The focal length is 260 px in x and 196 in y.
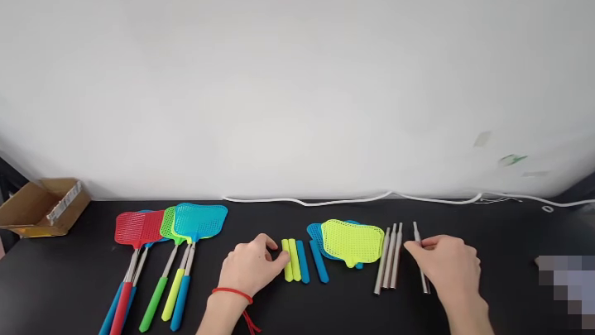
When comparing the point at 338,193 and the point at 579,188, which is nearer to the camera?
the point at 338,193

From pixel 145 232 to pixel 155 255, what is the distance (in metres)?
0.068

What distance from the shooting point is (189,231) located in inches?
18.34

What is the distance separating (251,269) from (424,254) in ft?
0.869

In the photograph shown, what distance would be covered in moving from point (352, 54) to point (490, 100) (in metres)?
0.254

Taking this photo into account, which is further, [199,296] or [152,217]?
[152,217]

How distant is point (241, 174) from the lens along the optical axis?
0.509m

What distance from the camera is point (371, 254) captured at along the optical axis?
454 millimetres

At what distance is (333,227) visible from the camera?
1.648ft

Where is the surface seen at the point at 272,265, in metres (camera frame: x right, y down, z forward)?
(-0.038, 0.194, 0.375)

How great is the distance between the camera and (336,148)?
1.630ft

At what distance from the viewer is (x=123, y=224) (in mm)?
463

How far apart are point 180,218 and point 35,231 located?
0.284 m

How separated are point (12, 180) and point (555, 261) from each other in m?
1.003

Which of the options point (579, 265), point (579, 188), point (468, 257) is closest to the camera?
point (468, 257)

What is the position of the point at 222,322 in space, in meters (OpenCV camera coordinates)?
(-0.089, 0.247, 0.286)

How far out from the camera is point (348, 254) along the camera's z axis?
0.440 meters

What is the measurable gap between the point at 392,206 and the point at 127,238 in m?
0.546

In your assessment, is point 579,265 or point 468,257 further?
point 579,265

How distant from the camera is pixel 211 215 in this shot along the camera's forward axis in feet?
1.662

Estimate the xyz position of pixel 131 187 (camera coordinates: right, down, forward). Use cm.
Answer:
(-36.1, 5.8, 52.1)

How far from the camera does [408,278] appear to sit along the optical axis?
16.81 inches

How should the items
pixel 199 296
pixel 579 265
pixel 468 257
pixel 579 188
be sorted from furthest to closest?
pixel 579 188, pixel 579 265, pixel 468 257, pixel 199 296
